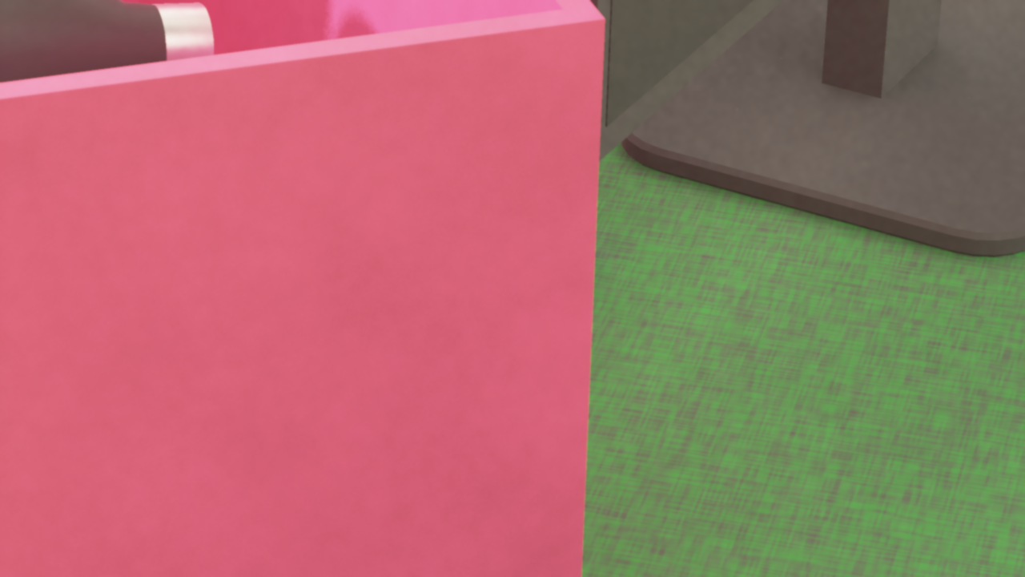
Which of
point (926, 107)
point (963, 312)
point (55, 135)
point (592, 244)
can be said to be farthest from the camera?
point (926, 107)

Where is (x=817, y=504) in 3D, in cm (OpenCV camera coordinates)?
(9.9, 7.0, 126.2)

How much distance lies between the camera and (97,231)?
3.428 feet

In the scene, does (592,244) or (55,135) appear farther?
(592,244)

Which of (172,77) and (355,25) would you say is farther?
(355,25)

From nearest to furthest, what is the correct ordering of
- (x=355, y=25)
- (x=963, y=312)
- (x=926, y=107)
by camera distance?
(x=355, y=25) → (x=963, y=312) → (x=926, y=107)

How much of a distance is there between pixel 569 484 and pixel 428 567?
0.048 m

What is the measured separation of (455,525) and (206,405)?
0.301ft

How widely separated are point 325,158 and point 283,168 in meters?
0.012

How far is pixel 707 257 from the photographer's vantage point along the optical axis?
1.402m

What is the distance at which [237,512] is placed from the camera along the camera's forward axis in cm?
110.5

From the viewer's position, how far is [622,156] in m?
1.468

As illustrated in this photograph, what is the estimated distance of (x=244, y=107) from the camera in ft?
3.418

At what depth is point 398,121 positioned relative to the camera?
1060mm

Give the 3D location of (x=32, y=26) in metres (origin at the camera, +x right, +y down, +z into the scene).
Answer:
(-0.150, -0.082, 1.220)

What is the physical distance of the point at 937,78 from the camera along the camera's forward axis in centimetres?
150.9

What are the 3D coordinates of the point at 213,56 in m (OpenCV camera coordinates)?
(-0.080, -0.062, 1.040)

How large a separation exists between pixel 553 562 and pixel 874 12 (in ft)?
1.297

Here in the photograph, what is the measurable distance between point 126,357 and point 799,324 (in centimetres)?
36.0

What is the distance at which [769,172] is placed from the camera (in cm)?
143.8

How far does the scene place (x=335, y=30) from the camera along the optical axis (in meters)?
1.295

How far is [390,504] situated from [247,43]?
33.0 cm
